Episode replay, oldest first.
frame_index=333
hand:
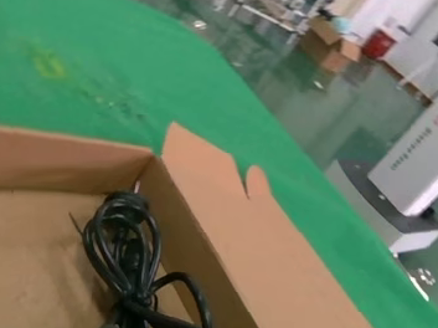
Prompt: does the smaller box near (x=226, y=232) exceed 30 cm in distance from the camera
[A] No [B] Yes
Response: [B] Yes

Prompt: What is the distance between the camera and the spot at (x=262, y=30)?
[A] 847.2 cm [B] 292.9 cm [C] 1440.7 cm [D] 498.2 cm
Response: [D] 498.2 cm

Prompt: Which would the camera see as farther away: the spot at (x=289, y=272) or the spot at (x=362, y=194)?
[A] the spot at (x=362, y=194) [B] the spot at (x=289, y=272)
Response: [A] the spot at (x=362, y=194)

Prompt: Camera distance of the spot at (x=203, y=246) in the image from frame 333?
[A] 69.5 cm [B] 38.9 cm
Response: [B] 38.9 cm

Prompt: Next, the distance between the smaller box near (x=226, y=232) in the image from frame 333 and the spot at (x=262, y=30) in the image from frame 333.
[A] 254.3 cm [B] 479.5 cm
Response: [B] 479.5 cm

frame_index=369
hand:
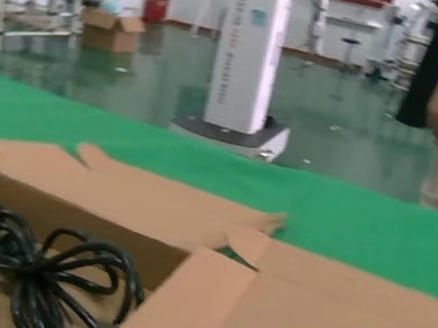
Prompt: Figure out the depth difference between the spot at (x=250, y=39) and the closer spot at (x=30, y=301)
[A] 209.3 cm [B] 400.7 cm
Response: [A] 209.3 cm

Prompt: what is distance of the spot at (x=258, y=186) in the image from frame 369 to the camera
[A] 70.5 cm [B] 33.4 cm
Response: [A] 70.5 cm

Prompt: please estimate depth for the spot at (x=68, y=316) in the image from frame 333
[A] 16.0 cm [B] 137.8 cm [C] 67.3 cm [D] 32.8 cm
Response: [D] 32.8 cm

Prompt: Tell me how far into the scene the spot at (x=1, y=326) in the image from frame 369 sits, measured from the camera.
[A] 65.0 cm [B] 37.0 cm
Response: [B] 37.0 cm

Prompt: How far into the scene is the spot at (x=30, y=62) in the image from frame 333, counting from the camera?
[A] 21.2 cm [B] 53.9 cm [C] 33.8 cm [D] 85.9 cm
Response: [B] 53.9 cm

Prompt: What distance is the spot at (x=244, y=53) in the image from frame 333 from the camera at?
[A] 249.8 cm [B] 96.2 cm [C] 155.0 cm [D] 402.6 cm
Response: [D] 402.6 cm

